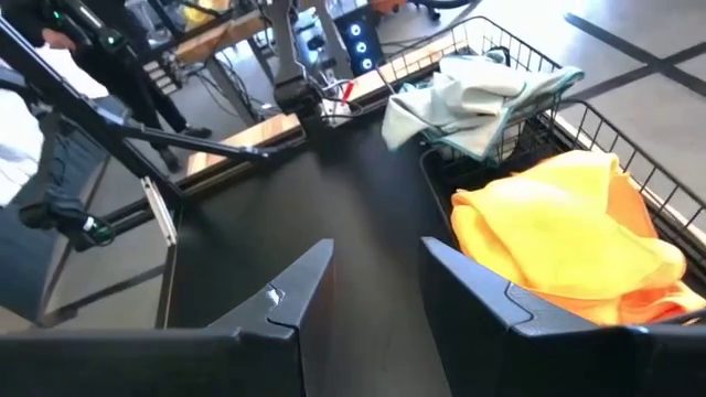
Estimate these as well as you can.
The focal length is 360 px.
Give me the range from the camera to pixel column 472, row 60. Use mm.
630 mm.
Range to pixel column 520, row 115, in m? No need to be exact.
0.49 m.
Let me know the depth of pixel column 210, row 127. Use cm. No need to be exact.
289 cm.
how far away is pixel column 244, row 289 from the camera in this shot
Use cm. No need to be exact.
62 cm.
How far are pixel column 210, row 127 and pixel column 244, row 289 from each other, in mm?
2571 mm.
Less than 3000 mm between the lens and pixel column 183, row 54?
Yes.
